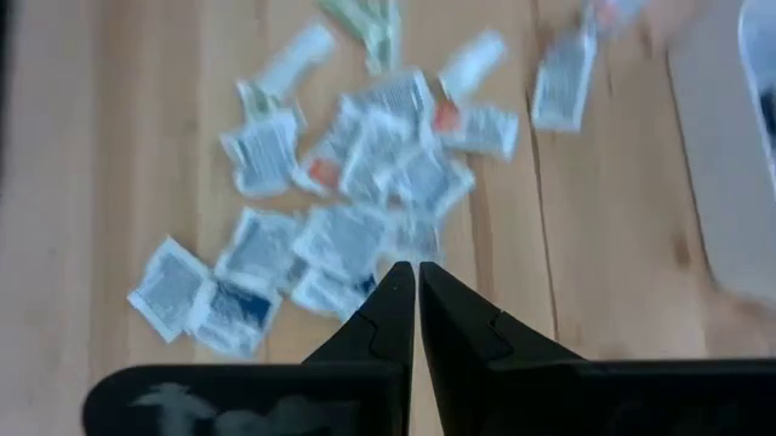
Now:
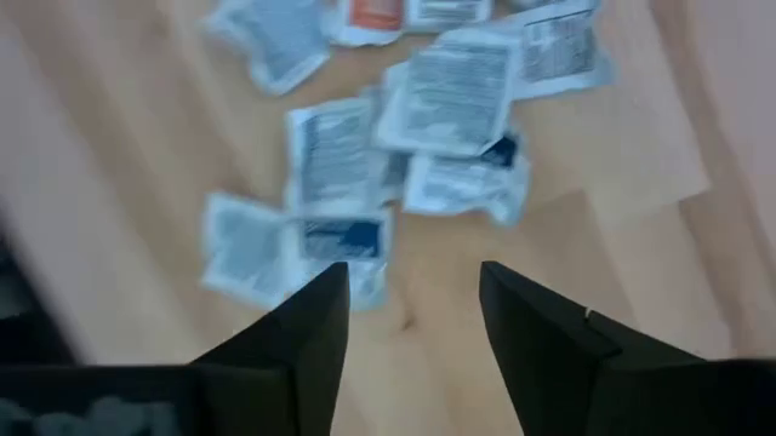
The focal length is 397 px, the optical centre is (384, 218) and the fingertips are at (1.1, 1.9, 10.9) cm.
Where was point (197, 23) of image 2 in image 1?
[216, 134]
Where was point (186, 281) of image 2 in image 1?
[113, 293]
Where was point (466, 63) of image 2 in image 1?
[360, 224]
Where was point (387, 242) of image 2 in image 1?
[271, 318]
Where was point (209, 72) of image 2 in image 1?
[208, 163]
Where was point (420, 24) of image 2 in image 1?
[345, 193]
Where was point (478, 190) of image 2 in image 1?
[343, 306]
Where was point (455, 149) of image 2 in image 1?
[337, 271]
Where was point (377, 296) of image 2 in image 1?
[251, 355]
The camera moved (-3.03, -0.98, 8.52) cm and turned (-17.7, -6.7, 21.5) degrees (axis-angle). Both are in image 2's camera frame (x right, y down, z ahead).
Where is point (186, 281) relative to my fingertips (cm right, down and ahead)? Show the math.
Match in image 1: (113, 293)
Lens distortion: small
Without the rotation = (113, 293) rotated by (17.7, 6.7, -21.5) degrees = (204, 248)
Disparity in y = 248 − 281 = -33 px
Pixels from centre = 248 − 218 = 30 px
Depth = (focal length × move down − pixels from centre × move ahead) / disparity = (397 × (-0.98) − 30 × 8.52) / (-33) = (-389.06 − 255.6) / (-33) = -644.66 / (-33) = 19.5 cm
Right of the camera = (x − centre x) × depth / focal length = (186 − 384) × 19.5 / 397 = -9.7 cm
Down from the camera = (y − centre y) × depth / focal length = (281 − 218) × 19.5 / 397 = 3.1 cm
Offset = (right, down, depth) − fingertips = (-9.7, 3.1, 19.5) − (1.1, 1.9, 10.9) = (-10.8, 1.2, 8.6) cm
Between the fingers? no
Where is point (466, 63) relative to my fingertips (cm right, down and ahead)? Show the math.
Match in image 1: (360, 224)
Lens distortion: small
Without the rotation = (360, 224) rotated by (17.7, 6.7, -21.5) degrees = (386, 101)
Disparity in x = 386 − 466 = -80 px
Pixels from centre = 386 − 384 = 2 px
Depth = (focal length × move right − pixels from centre × move ahead) / disparity = (397 × (-3.03) − 2 × 8.52) / (-80) = (-1202.91 − 17.04) / (-80) = -1219.95 / (-80) = 15.2 cm
Right of the camera = (x − centre x) × depth / focal length = (466 − 384) × 15.2 / 397 = 3.1 cm
Down from the camera = (y − centre y) × depth / focal length = (63 − 218) × 15.2 / 397 = -5.9 cm
Offset = (right, down, depth) − fingertips = (3.1, -5.9, 15.2) − (1.1, 1.9, 10.9) = (2.0, -7.8, 4.3) cm
Between the fingers? no
